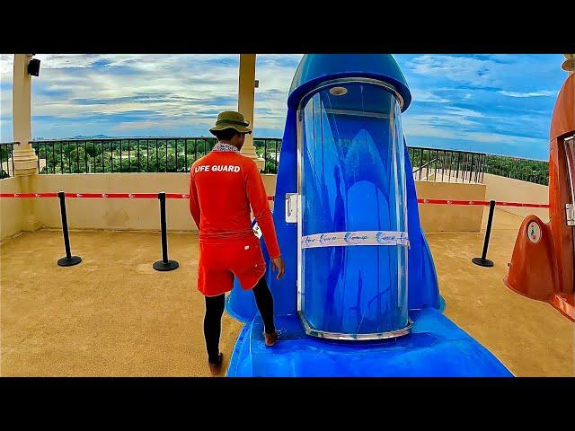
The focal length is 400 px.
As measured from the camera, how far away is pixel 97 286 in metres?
4.41

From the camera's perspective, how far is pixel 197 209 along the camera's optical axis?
106 inches

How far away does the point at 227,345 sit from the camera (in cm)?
329

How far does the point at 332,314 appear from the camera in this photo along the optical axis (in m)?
2.26

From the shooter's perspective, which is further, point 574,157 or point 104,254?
point 104,254

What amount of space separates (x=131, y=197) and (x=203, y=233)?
4369mm

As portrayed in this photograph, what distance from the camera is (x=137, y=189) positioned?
6.80 m

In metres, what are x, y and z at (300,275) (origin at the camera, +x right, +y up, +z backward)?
(0.08, -0.38, -2.50)

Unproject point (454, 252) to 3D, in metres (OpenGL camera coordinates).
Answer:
(2.57, -0.57, -6.11)

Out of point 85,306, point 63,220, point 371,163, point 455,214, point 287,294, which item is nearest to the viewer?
point 371,163

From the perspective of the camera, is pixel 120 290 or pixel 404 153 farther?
pixel 120 290

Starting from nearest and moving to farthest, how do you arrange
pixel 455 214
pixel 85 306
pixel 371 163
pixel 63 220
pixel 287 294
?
pixel 371 163 → pixel 287 294 → pixel 85 306 → pixel 63 220 → pixel 455 214

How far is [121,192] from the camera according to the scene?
681cm

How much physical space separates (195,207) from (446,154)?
290 inches

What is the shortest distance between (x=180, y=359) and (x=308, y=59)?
234cm

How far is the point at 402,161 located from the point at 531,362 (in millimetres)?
2015

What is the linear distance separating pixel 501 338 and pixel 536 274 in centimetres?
125

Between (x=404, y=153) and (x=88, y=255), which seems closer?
(x=404, y=153)

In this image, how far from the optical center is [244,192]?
241 centimetres

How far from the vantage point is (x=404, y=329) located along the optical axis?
2.25 metres

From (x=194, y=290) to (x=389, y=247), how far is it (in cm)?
276

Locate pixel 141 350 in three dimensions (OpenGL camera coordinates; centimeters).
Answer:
(-116, -107, -314)

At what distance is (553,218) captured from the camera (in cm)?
418
